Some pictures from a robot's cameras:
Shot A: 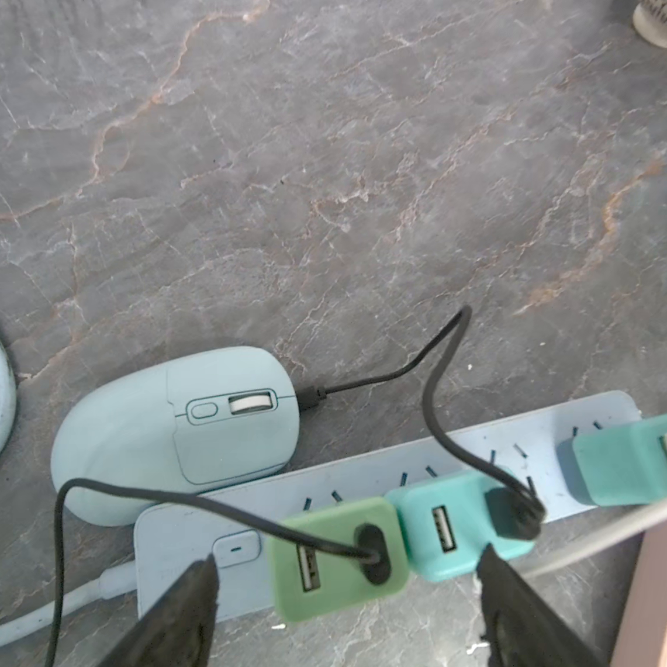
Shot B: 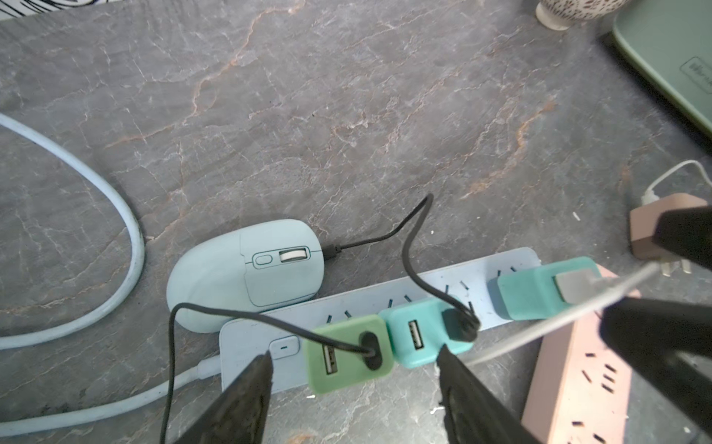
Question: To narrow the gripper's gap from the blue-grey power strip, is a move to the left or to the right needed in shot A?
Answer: Left

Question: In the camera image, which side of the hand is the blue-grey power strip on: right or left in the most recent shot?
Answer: Left

